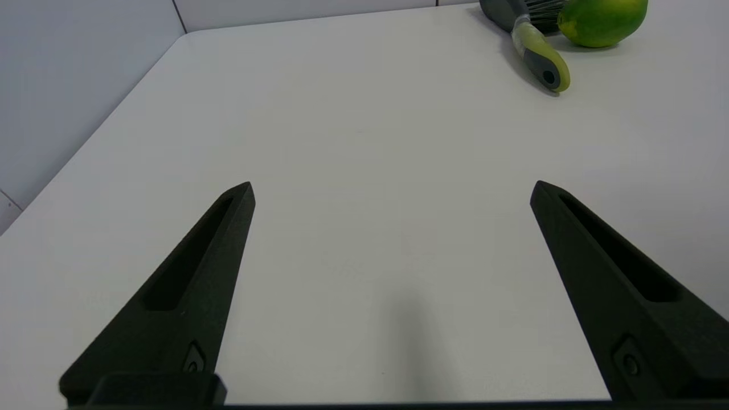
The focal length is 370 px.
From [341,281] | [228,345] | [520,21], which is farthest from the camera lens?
[520,21]

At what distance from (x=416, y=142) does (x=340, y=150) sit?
6.6cm

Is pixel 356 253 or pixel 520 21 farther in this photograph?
pixel 520 21

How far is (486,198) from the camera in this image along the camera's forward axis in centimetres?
25.9

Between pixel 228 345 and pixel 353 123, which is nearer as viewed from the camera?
pixel 228 345

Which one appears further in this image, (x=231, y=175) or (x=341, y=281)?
(x=231, y=175)

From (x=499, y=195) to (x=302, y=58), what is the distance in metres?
0.338

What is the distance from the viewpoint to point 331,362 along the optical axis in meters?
0.184

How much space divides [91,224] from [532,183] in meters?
0.329

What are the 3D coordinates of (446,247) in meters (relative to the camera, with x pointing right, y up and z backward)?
(0.048, -0.023, -0.231)

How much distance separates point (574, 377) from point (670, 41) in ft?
1.474

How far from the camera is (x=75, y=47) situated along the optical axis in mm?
366

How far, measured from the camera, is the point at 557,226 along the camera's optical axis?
103 mm

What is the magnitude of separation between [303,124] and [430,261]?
200mm

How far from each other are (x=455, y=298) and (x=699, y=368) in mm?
146

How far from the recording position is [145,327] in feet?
0.223

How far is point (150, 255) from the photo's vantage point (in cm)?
24.7

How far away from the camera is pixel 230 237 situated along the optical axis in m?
0.096

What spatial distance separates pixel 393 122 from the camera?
34.3cm

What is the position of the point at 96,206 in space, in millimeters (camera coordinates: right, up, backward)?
(-217, 3, -289)

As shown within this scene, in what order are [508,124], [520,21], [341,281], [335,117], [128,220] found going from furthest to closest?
[520,21] > [335,117] > [508,124] > [128,220] > [341,281]

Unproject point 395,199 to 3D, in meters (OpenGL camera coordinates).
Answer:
(0.018, 0.008, -0.267)

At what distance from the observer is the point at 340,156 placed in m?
0.311
